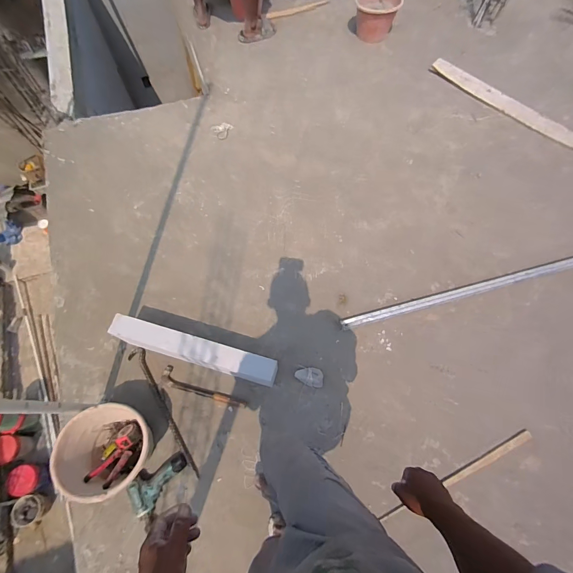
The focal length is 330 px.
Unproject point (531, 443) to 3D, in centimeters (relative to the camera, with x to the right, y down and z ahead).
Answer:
(91.5, 58.5, 122.7)

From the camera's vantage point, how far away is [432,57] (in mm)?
2134

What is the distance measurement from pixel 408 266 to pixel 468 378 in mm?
535

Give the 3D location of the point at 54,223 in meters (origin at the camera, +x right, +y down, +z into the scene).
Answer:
(-1.079, -0.292, 1.530)

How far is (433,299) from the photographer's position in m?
1.422

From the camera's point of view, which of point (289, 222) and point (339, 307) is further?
point (289, 222)

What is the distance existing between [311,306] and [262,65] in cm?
162.7

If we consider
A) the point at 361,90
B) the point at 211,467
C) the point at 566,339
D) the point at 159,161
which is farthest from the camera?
the point at 361,90

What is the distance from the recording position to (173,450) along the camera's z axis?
120.9cm

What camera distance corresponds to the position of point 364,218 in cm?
162.5

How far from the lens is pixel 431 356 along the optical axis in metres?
1.361

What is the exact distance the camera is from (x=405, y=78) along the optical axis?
2.042m

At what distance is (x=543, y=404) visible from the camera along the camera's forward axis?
1299mm

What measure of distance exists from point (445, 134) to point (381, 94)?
0.447 metres

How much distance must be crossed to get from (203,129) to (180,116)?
0.555 feet

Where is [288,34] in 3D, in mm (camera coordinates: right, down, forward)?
(11, -1672, 2181)

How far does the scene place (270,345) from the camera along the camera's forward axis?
1365mm

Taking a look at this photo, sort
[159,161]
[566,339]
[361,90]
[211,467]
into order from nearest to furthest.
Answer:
[211,467]
[566,339]
[159,161]
[361,90]

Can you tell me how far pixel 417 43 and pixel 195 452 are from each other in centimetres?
272.3

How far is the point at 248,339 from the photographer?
4.537 ft

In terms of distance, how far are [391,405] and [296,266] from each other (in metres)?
0.698

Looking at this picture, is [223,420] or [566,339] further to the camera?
[566,339]

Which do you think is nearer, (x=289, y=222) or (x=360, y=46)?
(x=289, y=222)
